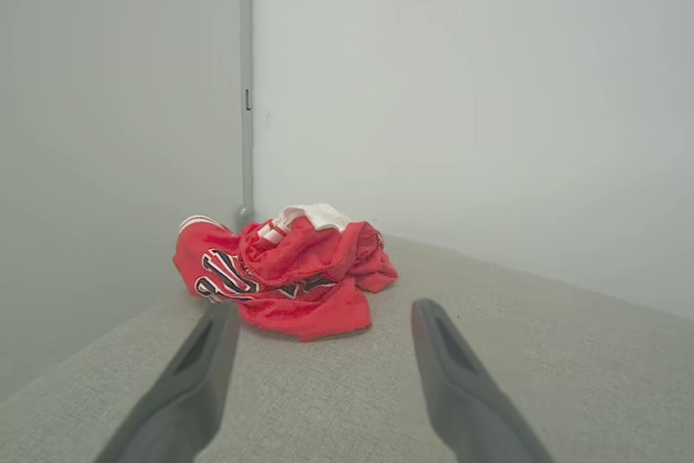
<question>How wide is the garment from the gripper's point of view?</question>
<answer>10.1 centimeters.</answer>
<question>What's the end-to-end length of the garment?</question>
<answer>18.7 centimeters.</answer>
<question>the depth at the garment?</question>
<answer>35.2 centimeters.</answer>
